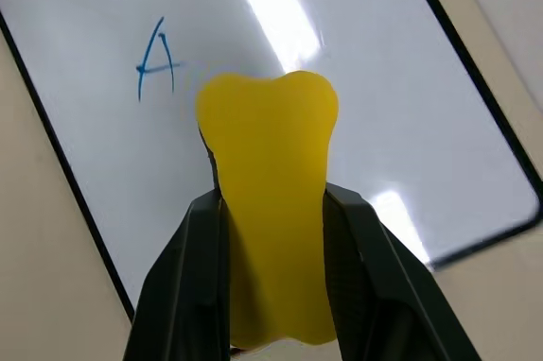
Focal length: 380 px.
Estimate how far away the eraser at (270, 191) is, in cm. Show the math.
Real span ≈ 6.3 cm
Opposite edges: (266, 79), (276, 339)
Span in pixels = √((276 − 266)² + (339 − 79)²) = 260 px
Distance = focal length × real span / span in pixels = 380 × 6.3 / 260 = 9.2 cm
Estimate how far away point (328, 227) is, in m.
0.084
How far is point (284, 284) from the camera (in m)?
0.088
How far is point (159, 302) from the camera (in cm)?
6.3
